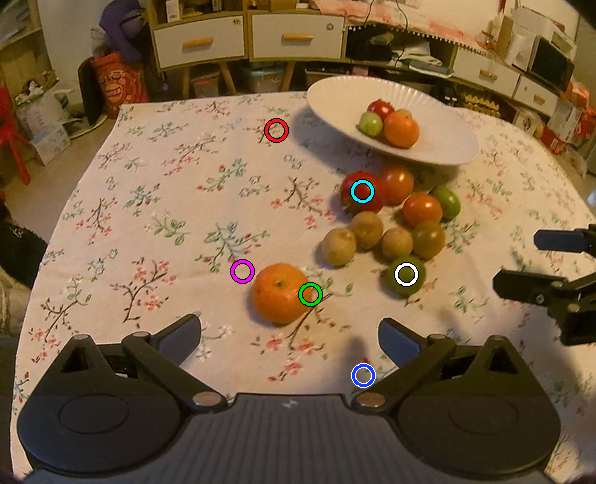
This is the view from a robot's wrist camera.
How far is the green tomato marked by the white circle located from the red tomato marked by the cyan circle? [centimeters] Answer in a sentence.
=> The segment joining the green tomato marked by the white circle and the red tomato marked by the cyan circle has a length of 7.3 cm.
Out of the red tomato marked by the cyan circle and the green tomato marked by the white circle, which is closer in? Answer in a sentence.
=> Weighing the red tomato marked by the cyan circle against the green tomato marked by the white circle for camera distance, the nearer is the green tomato.
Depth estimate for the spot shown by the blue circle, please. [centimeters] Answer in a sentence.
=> By my estimate, the spot shown by the blue circle is 15.4 cm from the camera.
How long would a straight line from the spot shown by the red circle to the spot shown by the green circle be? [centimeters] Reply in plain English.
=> Straight-line distance, the spot shown by the red circle to the spot shown by the green circle: 21.0 cm.
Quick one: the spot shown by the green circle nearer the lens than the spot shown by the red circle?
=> yes
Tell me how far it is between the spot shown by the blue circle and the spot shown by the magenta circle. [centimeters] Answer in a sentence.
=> The distance separating the spot shown by the blue circle and the spot shown by the magenta circle is roughly 10.7 cm.
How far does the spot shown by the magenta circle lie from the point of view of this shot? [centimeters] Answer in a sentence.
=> The spot shown by the magenta circle is at a depth of 19.3 cm.
